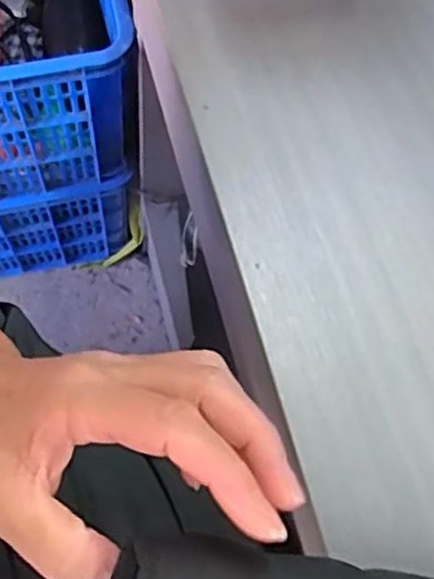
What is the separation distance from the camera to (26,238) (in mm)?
1051

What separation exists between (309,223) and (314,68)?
0.134 metres

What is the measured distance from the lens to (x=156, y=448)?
0.253m

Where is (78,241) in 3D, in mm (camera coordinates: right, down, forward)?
(-237, -83, 1116)

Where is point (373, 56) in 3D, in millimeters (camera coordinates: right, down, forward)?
(125, -186, 520)

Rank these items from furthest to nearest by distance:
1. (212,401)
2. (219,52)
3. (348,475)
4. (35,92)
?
(35,92), (219,52), (348,475), (212,401)

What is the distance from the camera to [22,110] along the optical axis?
0.708m

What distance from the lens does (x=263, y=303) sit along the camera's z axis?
0.457 meters

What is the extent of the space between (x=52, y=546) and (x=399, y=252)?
307mm

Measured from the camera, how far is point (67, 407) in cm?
26.0

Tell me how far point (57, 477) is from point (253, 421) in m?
0.080

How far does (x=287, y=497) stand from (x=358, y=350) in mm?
211

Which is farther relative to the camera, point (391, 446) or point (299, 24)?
point (299, 24)

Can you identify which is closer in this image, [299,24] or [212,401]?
[212,401]

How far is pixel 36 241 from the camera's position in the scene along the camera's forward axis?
42.19 inches

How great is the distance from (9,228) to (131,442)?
81.9 cm

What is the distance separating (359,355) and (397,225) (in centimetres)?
9.6

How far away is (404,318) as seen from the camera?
46.2 cm

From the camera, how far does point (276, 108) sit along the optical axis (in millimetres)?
501

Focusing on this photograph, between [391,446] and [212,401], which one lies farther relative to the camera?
[391,446]

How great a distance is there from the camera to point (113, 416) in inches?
10.03

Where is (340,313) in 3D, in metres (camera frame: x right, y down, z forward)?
(0.079, 0.012, 0.460)

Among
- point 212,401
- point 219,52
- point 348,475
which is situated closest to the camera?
point 212,401
